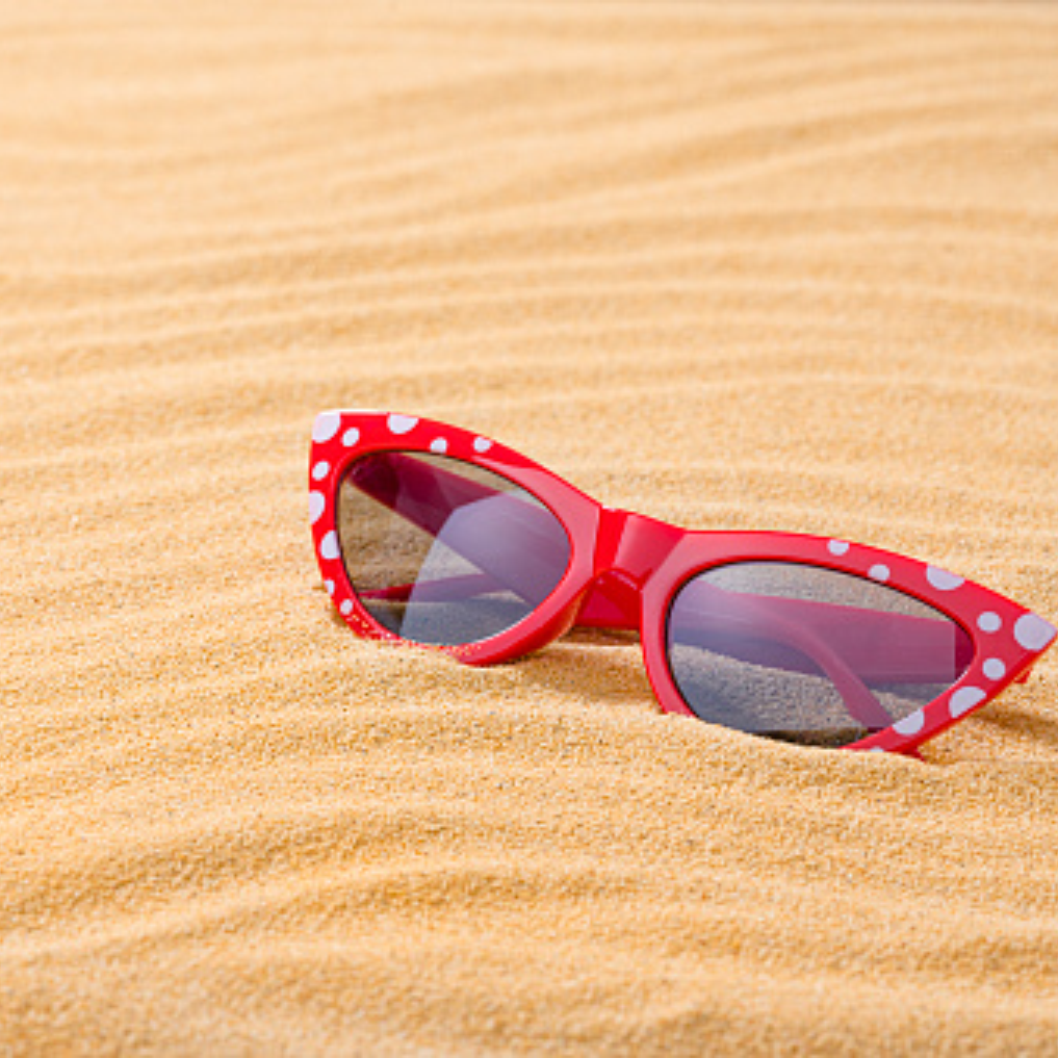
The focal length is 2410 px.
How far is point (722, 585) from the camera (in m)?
0.445
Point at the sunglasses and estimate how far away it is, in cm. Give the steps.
Position in the image: (653, 582)
Opposite edges: (310, 500), (1015, 681)
Size in pixels = √((1015 - 310)² + (681 - 500)²) = 728 px
True size ≈ 13.5 cm
Distance from the camera = focal length × true size / size in pixels = 2410 × 13.5 / 728 = 44.7 cm
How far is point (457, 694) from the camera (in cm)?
44.6
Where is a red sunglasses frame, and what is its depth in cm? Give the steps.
Position in the image: (660, 569)
Opposite edges: (310, 488), (1028, 663)
Size in pixels = √((1028 - 310)² + (663 - 488)²) = 739 px
True size ≈ 13.8 cm
Distance from the camera = focal length × true size / size in pixels = 2410 × 13.8 / 739 = 45.0 cm
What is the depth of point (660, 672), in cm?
44.7
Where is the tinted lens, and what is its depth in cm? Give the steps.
Position in the image: (806, 650)
Opposite edges: (669, 641), (969, 663)
Size in pixels = √((969 - 669)² + (663 - 641)²) = 301 px
True size ≈ 5.5 cm
Distance from the camera = focal length × true size / size in pixels = 2410 × 5.5 / 301 = 44.0 cm
